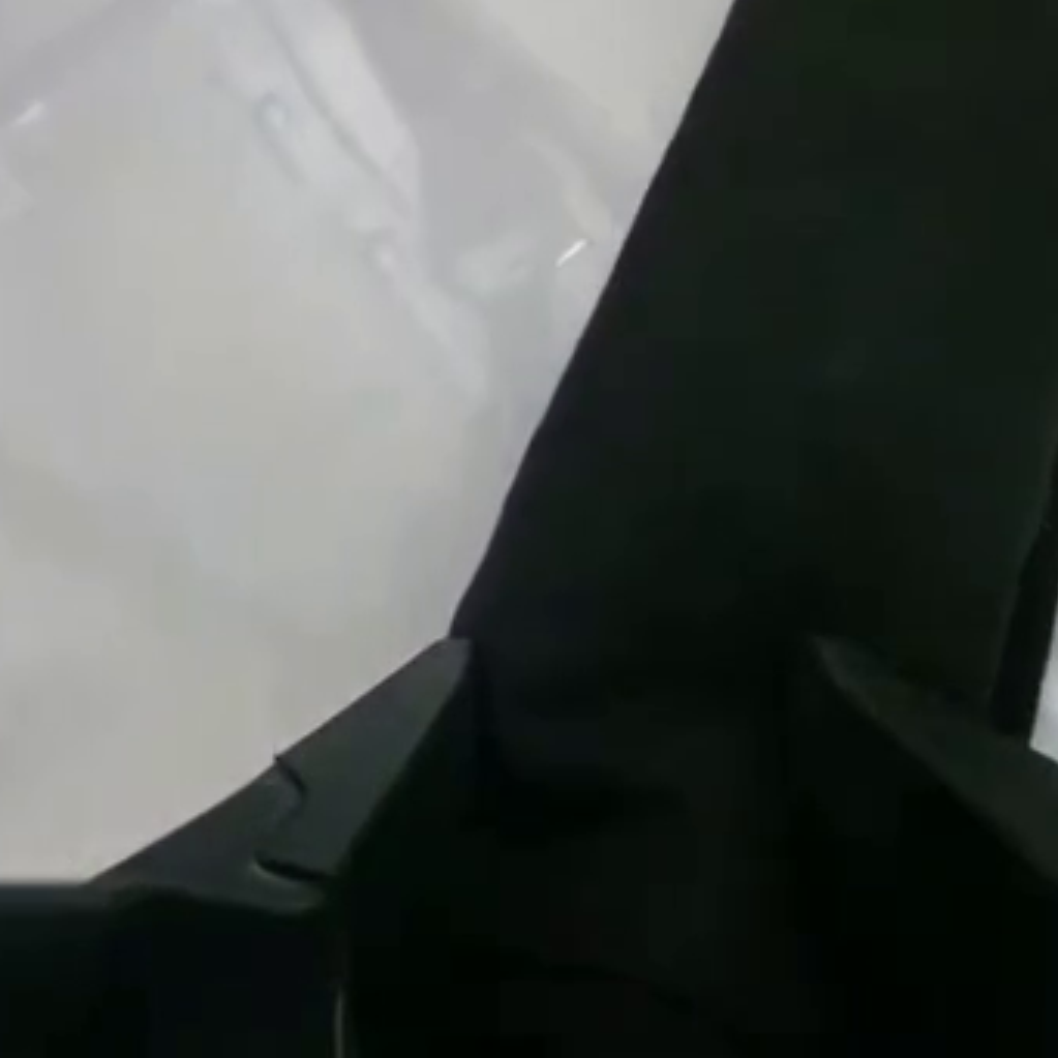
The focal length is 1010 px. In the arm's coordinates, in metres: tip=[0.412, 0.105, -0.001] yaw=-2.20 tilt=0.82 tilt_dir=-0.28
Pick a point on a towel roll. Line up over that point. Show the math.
Towel roll: at (628, 609)
Spot straight below the gripper: (668, 694)
Offset right in the image ≈ -0.005 m
Offset up in the image ≈ 0.010 m
Image right, in the arm's axes = (cos(yaw), sin(yaw)) = (cos(-2.20), sin(-2.20)) = (-0.589, -0.808)
Image up, in the arm's axes = (-sin(yaw), cos(yaw)) = (0.808, -0.589)
Move = offset right × image right + offset up × image up = -0.005 × (-0.589, -0.808) + 0.010 × (0.808, -0.589) = (0.011, -0.002) m
New position = tip + move = (0.412, 0.105) + (0.011, -0.002) = (0.423, 0.103) m
Distance to move = √(0.011² + (-0.002)²) = 0.011 m
Lined up already (within 0.02 m)? 0.011 < 0.02, so yes
